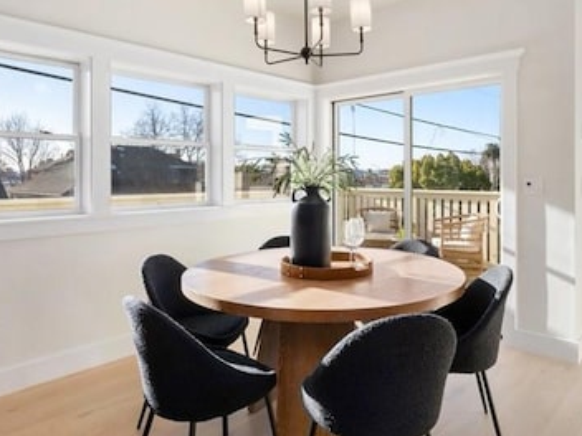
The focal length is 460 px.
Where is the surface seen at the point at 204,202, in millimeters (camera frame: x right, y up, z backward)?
(-705, 147, -3890)

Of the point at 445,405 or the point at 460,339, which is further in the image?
the point at 445,405

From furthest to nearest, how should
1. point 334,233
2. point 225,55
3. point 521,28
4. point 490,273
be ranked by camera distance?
point 334,233, point 225,55, point 521,28, point 490,273

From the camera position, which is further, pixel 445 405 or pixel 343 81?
pixel 343 81

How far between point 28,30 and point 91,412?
2.17 meters

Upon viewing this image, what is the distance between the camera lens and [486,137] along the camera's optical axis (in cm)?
345

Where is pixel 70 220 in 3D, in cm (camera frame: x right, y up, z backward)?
(-137, 0, -301)

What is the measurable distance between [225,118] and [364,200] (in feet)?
5.10

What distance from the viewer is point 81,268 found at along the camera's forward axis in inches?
122

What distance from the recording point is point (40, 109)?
2.99 metres

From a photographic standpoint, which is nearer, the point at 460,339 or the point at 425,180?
the point at 460,339

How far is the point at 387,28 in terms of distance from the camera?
3843 millimetres

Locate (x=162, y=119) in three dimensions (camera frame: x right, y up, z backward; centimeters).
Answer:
(-98, 78, -359)

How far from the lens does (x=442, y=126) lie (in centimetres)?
372

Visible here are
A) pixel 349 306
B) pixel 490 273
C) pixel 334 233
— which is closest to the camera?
pixel 349 306

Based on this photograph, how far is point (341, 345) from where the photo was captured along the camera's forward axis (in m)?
1.43

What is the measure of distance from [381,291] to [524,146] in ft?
6.58

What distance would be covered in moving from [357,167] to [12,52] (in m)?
2.88

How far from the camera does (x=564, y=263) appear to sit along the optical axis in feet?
9.69

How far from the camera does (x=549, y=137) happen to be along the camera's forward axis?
2.96 metres

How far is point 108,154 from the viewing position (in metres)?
3.16

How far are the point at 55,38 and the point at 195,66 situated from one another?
100cm

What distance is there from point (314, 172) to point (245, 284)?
636mm
